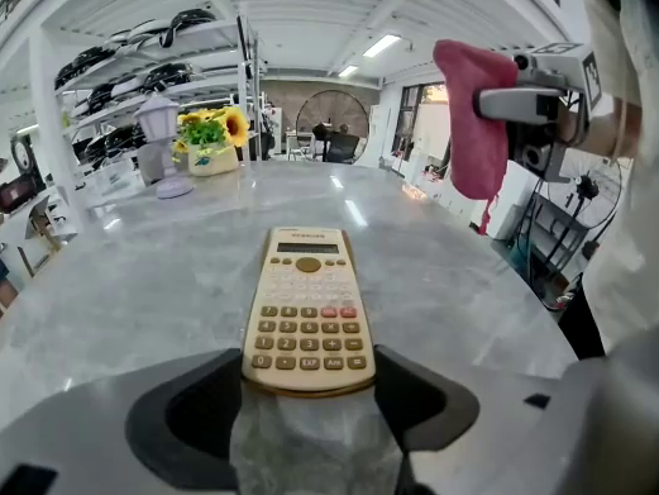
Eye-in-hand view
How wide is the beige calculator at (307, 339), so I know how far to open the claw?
7.3 cm
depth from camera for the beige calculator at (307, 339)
10.5 cm
